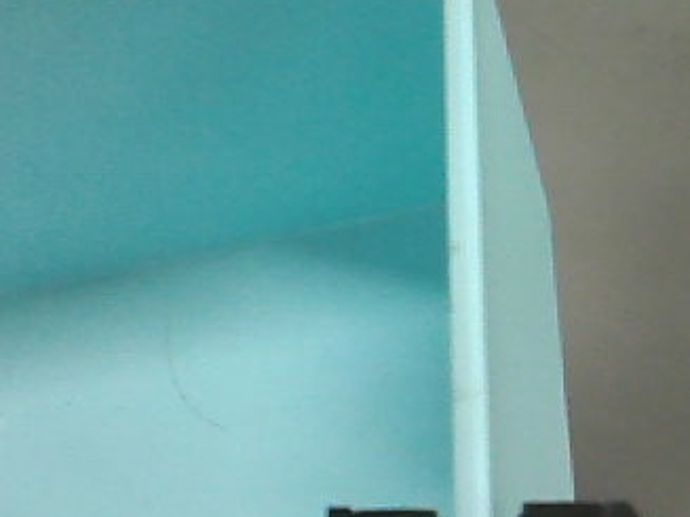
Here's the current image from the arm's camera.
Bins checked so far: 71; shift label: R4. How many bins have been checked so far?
71 bins
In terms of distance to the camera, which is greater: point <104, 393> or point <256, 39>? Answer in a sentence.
My answer is point <104, 393>.
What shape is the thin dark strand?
A curved line
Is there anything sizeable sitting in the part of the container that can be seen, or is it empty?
The visible part looks empty apart from a thin hair-like strand.
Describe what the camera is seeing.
The view is a close look into a light blue-green container with a pale upright wall on the right. Beyond the wall is a plain brownish-grey surface, and two dark tips show at the bottom edge.
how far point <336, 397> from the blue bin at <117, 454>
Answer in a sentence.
The distance is about 55 mm.
